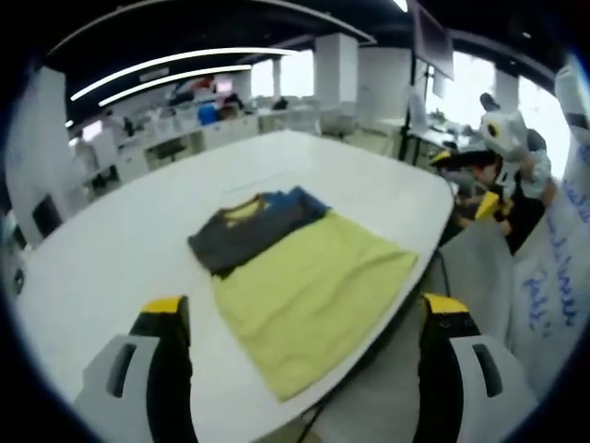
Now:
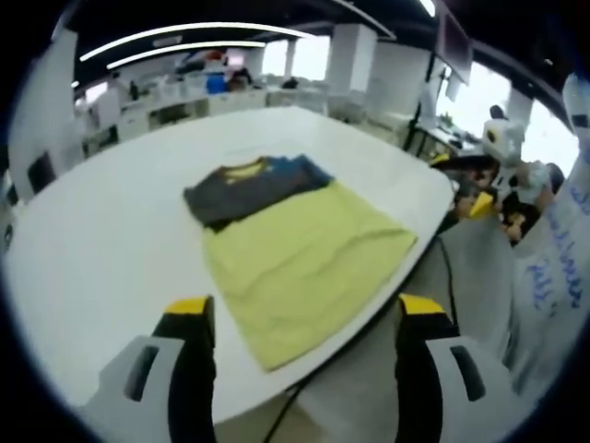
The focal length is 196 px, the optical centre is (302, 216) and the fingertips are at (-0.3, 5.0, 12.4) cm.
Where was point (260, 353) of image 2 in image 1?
[275, 386]
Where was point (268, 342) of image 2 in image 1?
[281, 376]
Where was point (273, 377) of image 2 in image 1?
[287, 405]
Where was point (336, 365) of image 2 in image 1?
[346, 391]
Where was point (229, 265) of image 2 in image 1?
[238, 310]
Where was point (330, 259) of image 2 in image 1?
[333, 293]
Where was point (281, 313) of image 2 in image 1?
[291, 349]
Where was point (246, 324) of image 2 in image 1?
[260, 362]
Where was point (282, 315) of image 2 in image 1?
[292, 351]
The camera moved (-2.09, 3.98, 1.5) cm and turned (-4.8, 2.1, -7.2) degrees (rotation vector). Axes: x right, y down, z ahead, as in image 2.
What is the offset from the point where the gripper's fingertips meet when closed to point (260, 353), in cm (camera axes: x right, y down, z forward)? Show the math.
Same point in image 1: (275, 386)
Lens distortion: too large to triangulate
Estimated depth ≈ 18.4 cm
Right of the camera ≈ -4.9 cm
Down from the camera ≈ 15.9 cm
Offset = (right, down, depth) − fingertips = (-4.9, 15.9, 18.4) − (-0.3, 5.0, 12.4) = (-4.6, 10.9, 6.0) cm
Between the fingers? no
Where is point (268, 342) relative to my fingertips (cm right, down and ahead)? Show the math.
Same point in image 1: (281, 376)
Lens distortion: too large to triangulate
Estimated depth ≈ 19.6 cm
Right of the camera ≈ -4.1 cm
Down from the camera ≈ 15.1 cm
Offset = (right, down, depth) − fingertips = (-4.1, 15.1, 19.6) − (-0.3, 5.0, 12.4) = (-3.8, 10.1, 7.2) cm
Between the fingers? no
